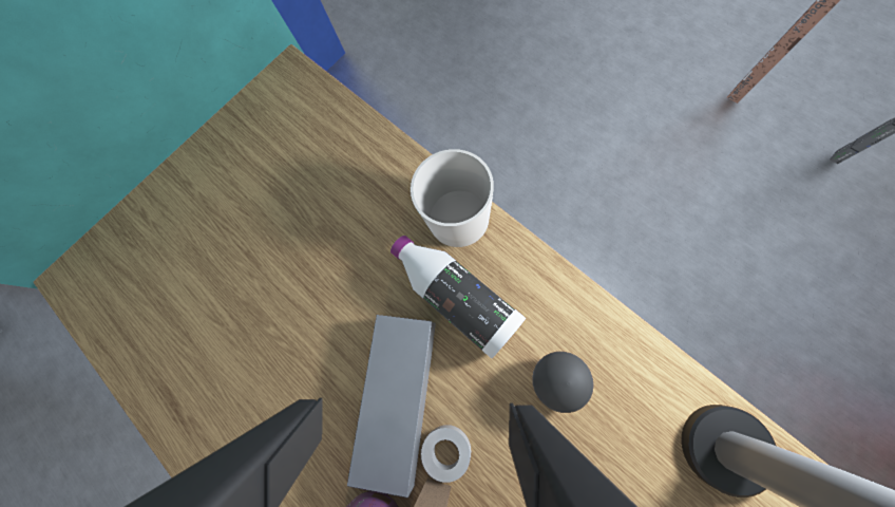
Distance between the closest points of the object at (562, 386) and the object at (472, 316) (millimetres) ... 42 mm
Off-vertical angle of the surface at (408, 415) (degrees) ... 90 deg
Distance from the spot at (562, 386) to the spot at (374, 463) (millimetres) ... 227 mm
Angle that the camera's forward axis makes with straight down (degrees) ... 16 deg
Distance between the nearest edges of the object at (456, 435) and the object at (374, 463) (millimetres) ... 6 mm
